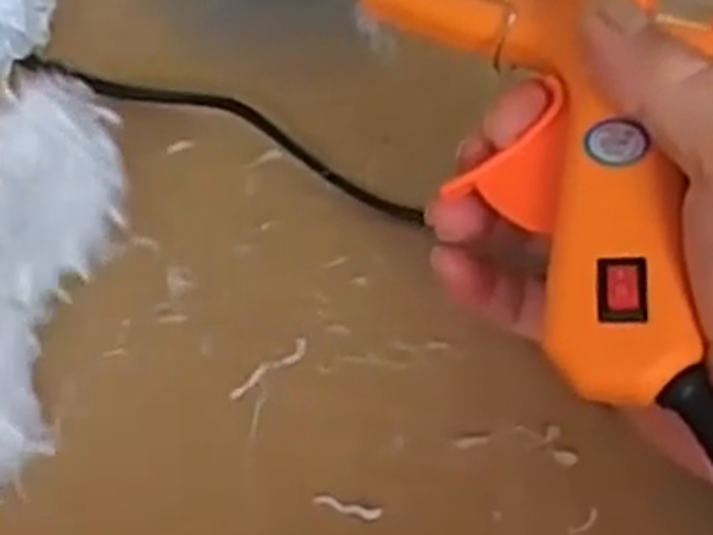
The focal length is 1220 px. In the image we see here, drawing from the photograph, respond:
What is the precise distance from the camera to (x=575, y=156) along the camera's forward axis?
295 mm

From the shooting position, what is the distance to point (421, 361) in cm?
33.9

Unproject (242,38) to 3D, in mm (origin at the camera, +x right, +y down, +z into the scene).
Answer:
(-41, -83, 440)

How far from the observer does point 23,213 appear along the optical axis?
316 mm

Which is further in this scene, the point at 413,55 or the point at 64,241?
the point at 413,55

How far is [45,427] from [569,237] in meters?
0.14

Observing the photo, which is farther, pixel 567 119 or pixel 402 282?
pixel 402 282

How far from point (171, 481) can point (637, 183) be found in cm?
13.6

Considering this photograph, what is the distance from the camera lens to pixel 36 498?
11.84 inches

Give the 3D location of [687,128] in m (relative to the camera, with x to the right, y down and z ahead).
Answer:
(0.072, -0.030, 0.272)

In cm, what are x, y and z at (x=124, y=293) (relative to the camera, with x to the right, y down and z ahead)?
(-6.7, 0.8, 34.6)

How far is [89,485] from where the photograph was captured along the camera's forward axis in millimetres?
305

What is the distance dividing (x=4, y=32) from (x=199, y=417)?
6.14 inches

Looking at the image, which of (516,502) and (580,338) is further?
(516,502)

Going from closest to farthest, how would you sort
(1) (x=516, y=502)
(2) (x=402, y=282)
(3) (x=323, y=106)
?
(1) (x=516, y=502), (2) (x=402, y=282), (3) (x=323, y=106)

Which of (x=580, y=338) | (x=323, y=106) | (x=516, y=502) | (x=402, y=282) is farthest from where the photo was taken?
(x=323, y=106)

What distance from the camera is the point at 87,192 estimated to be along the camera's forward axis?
1.073 feet

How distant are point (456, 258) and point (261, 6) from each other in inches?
6.76

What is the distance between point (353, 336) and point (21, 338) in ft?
0.30

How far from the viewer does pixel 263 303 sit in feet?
1.15

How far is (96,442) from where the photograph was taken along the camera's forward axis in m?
0.31

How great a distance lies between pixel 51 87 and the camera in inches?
12.47

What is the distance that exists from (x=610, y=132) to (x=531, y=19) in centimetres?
3.6
